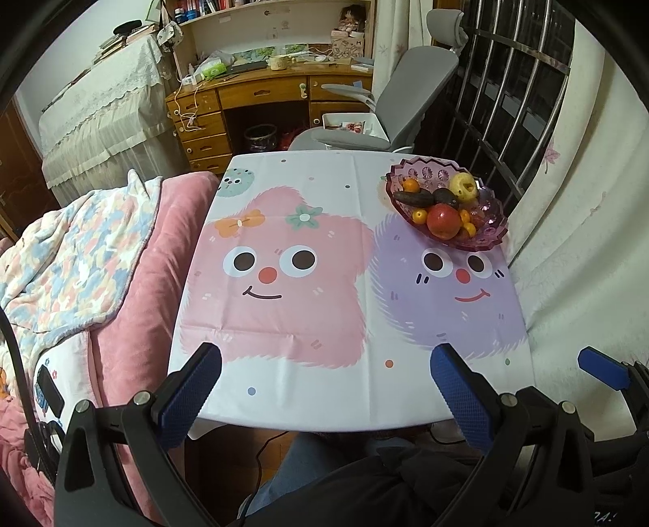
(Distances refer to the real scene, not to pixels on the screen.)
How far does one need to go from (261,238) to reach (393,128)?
659 mm

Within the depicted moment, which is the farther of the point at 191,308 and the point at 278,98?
the point at 278,98

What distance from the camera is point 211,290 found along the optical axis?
42.7 cm

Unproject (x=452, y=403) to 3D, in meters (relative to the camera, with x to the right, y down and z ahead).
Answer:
(0.054, 0.053, 0.084)

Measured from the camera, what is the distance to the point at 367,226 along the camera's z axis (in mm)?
491

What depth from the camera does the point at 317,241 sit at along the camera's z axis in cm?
47.5

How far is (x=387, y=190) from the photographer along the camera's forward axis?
44.6 centimetres

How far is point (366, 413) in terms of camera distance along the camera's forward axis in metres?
0.321

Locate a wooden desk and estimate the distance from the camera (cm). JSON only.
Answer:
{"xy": [259, 93], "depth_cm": 103.6}

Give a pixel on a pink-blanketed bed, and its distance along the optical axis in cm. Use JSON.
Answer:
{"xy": [121, 251], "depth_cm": 62.7}

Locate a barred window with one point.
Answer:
(511, 101)

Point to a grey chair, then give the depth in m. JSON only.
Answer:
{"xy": [410, 101], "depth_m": 0.642}

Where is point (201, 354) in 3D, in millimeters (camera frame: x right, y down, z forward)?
(-53, 35, 96)

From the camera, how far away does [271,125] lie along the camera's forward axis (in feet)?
5.000

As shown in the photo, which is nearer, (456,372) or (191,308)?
(456,372)

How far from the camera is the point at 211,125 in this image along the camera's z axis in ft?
3.830

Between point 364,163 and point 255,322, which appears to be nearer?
point 255,322

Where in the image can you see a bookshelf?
(259, 16)

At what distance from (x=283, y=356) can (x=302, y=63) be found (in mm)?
1499

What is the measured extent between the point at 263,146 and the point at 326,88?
720 millimetres

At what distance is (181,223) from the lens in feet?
2.297

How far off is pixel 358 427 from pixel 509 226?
1.606 feet
